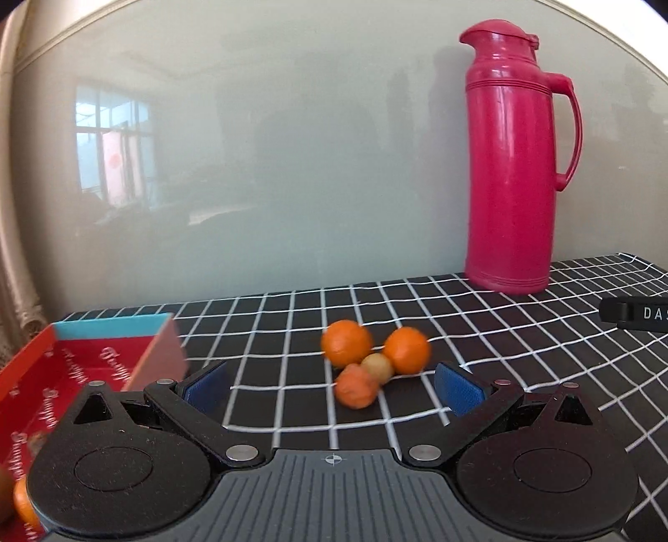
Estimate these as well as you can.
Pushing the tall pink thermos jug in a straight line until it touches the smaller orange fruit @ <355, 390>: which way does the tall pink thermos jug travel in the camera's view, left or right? left
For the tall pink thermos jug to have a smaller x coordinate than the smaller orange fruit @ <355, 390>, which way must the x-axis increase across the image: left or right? left
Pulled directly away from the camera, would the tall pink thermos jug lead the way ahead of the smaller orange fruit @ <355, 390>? yes
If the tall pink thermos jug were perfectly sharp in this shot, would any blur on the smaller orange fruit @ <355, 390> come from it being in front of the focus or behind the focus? in front of the focus
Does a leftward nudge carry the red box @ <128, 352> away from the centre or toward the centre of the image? away from the centre
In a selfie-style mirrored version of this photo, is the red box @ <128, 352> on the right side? yes
